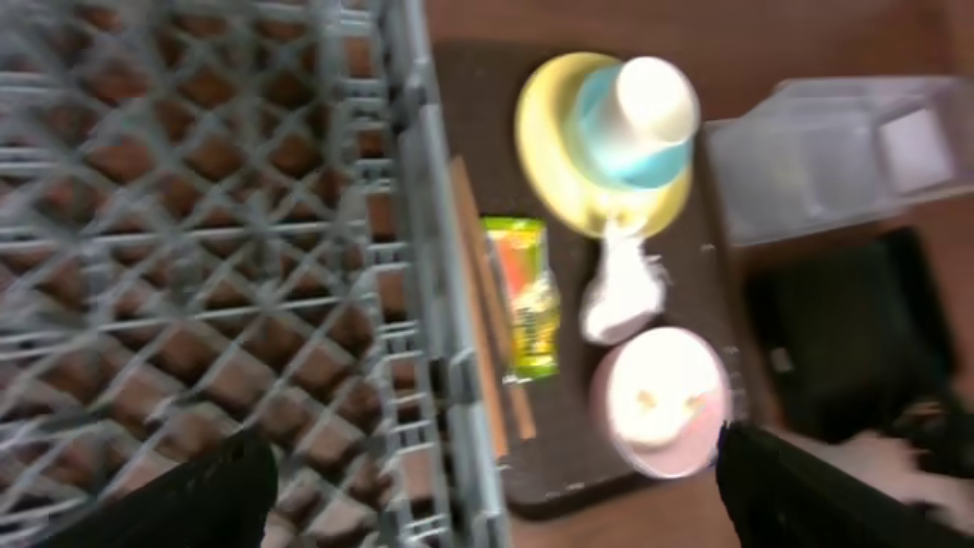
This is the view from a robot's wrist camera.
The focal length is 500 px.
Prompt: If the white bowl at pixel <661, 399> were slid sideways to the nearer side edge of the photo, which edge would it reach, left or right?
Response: Right

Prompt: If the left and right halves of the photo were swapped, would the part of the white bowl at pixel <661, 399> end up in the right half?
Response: No

